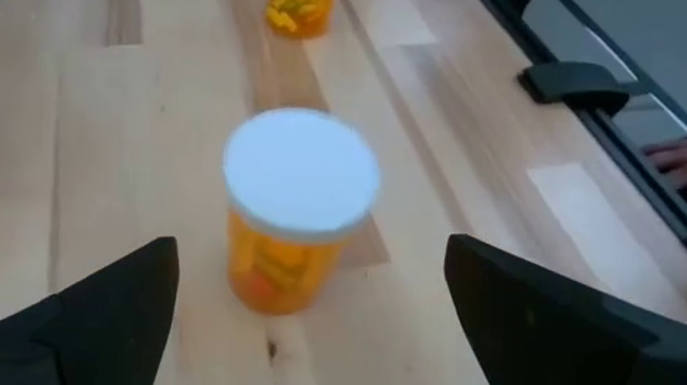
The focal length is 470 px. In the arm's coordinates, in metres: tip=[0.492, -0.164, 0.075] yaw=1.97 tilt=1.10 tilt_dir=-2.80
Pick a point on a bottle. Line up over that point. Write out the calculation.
Bottle: at (299, 206)
Where the gripper would land: (280, 373)
Gap right in the image ≈ -0.002 m
Gap up in the image ≈ 0.020 m
Image right, in the arm's axes = (cos(yaw), sin(yaw)) = (cos(1.97), sin(1.97)) = (-0.389, 0.921)
Image up, in the arm's axes = (-sin(yaw), cos(yaw)) = (-0.921, -0.389)
Move = gap right × image right + gap up × image up = -0.002 × (-0.389, 0.921) + 0.020 × (-0.921, -0.389) = (-0.018, -0.010) m
Goal = tip + move = (0.492, -0.164) + (-0.018, -0.010) = (0.474, -0.174) m
Length of the move = √((-0.018)² + (-0.010)²) = 0.021 m
Lined up before the move (within 0.02 m)? 0.021 ≥ 0.02, so no
